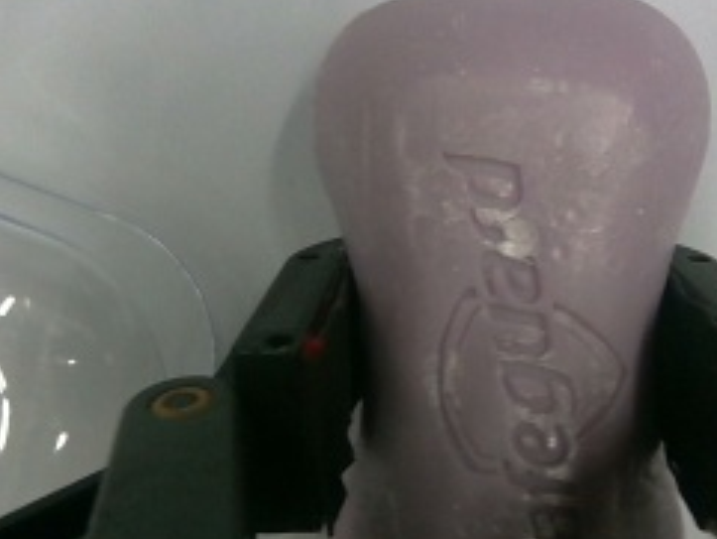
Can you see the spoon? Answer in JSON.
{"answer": false}

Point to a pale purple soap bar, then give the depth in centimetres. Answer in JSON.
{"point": [519, 317], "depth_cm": 6.9}

